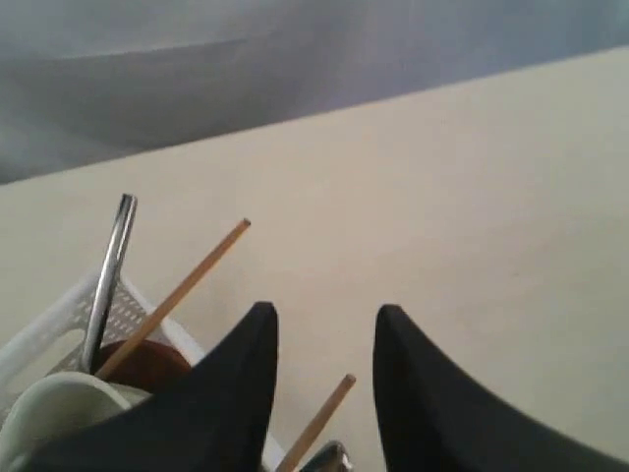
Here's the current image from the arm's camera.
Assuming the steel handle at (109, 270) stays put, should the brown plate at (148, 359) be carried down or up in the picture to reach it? up
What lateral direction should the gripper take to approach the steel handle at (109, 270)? left
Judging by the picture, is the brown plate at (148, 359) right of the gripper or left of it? left
